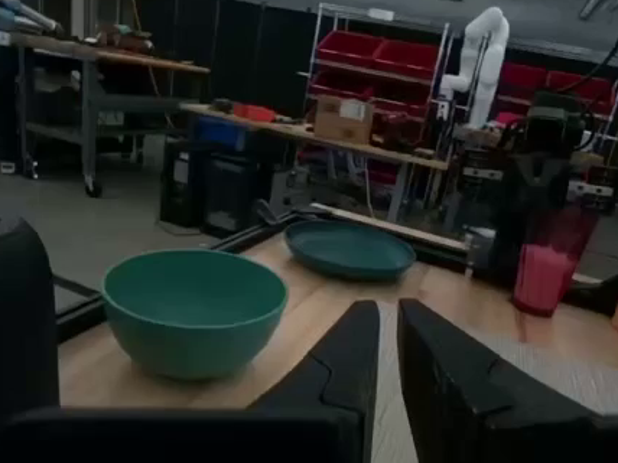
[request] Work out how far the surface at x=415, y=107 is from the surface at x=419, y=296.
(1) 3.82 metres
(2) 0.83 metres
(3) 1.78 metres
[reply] (1)
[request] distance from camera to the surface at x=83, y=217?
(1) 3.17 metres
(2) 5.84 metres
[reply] (1)
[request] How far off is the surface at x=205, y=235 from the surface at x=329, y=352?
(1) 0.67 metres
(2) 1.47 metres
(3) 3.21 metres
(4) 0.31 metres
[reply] (3)
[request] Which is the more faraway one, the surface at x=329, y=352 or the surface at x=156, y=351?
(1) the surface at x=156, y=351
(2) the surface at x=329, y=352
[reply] (1)
